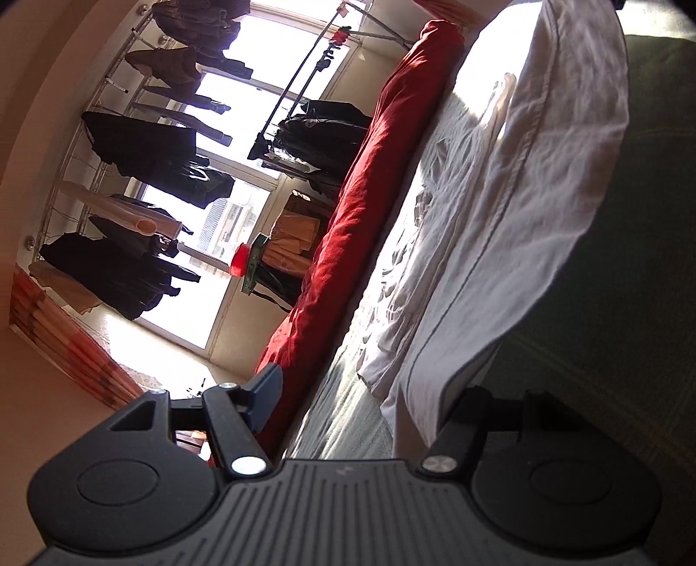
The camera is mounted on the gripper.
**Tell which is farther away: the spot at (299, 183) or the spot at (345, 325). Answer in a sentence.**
Looking at the spot at (299, 183) and the spot at (345, 325), the one further back is the spot at (299, 183).

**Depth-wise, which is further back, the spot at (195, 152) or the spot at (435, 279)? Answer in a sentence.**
Comparing the spot at (435, 279) and the spot at (195, 152), the more distant object is the spot at (195, 152).

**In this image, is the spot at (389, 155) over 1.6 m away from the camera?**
No.

